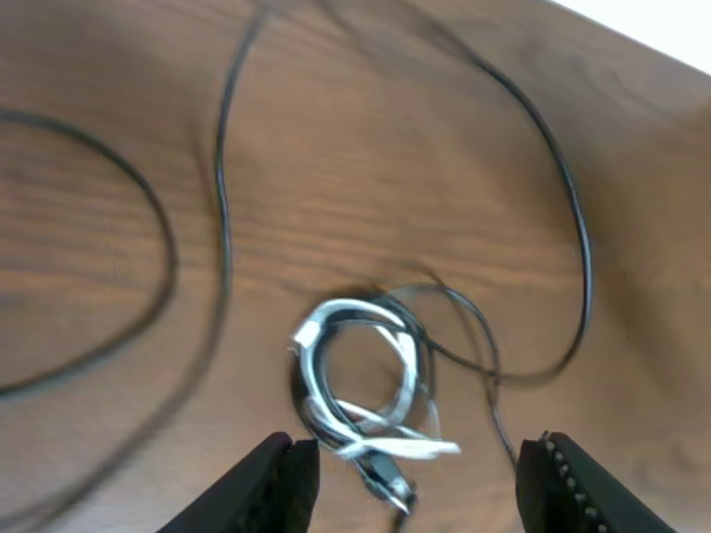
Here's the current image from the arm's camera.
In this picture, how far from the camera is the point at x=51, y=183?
Its depth is about 320 mm.
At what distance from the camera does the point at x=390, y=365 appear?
About 399 mm from the camera.
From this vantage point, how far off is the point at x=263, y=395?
I'd estimate 350 mm.
